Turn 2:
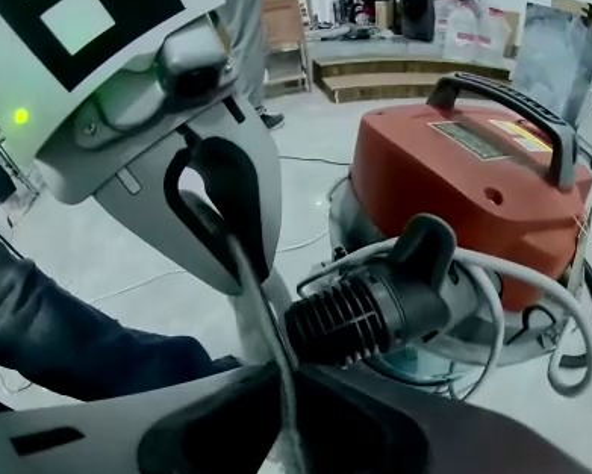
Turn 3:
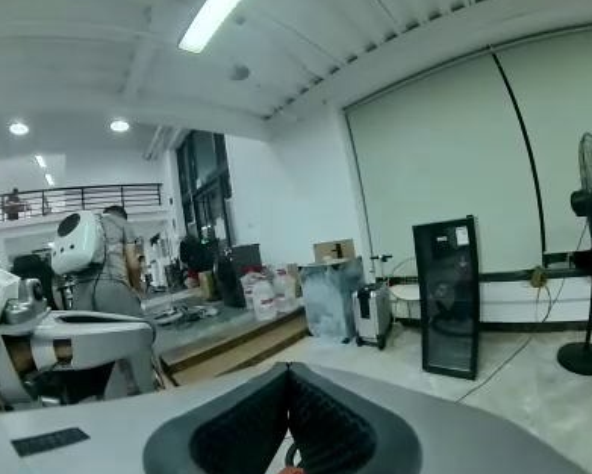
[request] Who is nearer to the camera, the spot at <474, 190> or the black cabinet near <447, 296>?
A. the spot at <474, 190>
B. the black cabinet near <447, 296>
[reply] B
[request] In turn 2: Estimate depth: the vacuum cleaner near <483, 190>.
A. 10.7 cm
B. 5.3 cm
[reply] A
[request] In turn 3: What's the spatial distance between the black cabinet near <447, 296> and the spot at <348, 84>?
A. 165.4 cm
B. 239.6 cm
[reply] B
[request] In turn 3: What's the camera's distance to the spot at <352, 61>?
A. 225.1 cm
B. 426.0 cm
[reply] A
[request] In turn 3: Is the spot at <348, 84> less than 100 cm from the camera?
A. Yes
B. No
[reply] B
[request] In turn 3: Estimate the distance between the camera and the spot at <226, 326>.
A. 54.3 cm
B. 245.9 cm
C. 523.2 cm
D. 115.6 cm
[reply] B
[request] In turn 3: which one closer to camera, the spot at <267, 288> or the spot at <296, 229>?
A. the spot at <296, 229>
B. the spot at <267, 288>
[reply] B
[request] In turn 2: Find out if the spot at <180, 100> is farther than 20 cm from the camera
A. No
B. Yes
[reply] A
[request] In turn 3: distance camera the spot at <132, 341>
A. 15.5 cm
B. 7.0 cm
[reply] A
